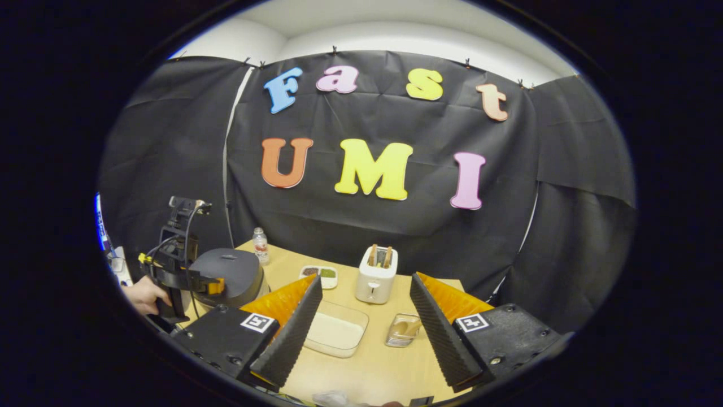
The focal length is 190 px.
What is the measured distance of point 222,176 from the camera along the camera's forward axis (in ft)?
2.771

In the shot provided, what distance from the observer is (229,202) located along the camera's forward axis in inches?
35.54

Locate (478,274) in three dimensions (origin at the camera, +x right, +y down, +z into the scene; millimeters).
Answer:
(655, 435, 824)

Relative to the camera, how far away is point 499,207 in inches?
29.45

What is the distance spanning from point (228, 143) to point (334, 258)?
1024 mm

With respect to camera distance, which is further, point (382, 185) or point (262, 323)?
point (382, 185)

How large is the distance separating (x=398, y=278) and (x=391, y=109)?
925 mm

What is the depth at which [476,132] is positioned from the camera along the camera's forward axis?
0.724 m

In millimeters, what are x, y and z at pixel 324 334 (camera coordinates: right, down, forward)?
(-117, 429, 403)

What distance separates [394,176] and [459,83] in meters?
0.749

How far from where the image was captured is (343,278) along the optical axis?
28.41 inches

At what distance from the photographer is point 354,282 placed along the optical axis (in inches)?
27.77

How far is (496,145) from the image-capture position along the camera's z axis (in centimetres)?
69.5

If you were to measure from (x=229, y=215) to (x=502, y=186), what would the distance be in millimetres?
1587

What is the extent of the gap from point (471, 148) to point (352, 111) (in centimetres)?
63.9

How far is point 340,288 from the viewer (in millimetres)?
655

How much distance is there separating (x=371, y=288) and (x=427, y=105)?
3.173 ft

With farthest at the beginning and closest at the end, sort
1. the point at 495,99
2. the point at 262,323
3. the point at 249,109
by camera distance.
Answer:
the point at 249,109 > the point at 495,99 > the point at 262,323

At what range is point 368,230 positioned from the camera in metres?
0.890

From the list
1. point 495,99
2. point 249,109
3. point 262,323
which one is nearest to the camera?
point 262,323

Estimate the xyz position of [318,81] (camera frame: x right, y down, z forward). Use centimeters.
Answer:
(-25.7, -81.2, 77.0)

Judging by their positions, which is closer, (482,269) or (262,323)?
(262,323)

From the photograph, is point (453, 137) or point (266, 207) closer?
point (453, 137)
